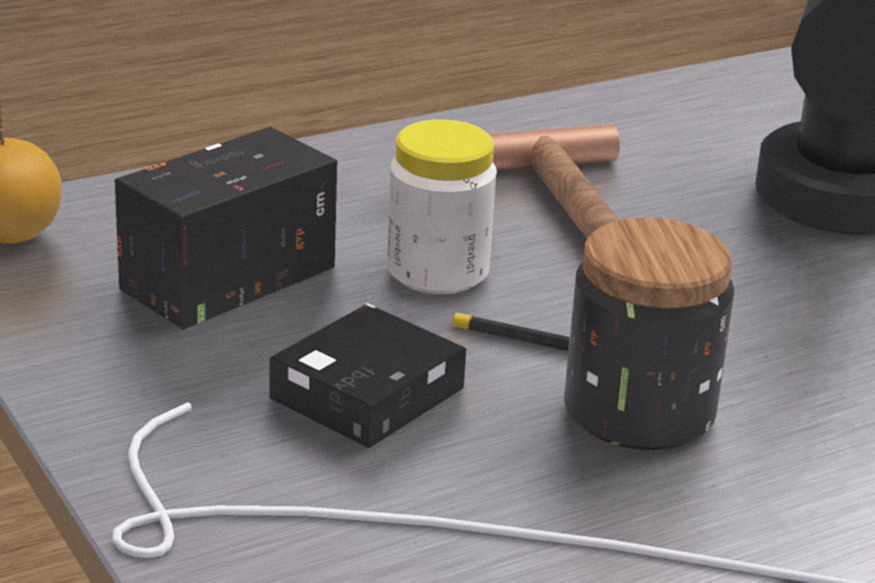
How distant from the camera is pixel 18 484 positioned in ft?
7.152

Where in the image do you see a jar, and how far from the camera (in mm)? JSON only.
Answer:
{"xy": [649, 332], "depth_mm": 979}

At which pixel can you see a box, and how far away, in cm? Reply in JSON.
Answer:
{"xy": [367, 374], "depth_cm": 102.2}

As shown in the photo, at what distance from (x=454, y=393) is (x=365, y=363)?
5.9cm

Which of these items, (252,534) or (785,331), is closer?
(252,534)

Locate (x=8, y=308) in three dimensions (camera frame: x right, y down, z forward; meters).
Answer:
(-0.257, 0.010, 1.121)

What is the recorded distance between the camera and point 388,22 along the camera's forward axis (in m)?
3.517

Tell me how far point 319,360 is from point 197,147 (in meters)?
2.011

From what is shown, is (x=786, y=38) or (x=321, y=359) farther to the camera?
(x=786, y=38)

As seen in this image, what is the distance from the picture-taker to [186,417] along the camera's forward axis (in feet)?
3.372

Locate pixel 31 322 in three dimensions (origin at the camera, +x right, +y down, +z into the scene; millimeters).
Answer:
(-241, 18, 1109)

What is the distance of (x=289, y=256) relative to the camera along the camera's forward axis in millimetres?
1149

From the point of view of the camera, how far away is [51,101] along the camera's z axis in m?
3.128

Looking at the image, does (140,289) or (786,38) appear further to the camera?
(786,38)

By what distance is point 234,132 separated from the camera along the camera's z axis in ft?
10.025

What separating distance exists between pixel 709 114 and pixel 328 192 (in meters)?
0.394

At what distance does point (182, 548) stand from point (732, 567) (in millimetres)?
273

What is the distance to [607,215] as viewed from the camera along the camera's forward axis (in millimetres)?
1211

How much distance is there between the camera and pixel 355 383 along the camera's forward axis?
1014 millimetres
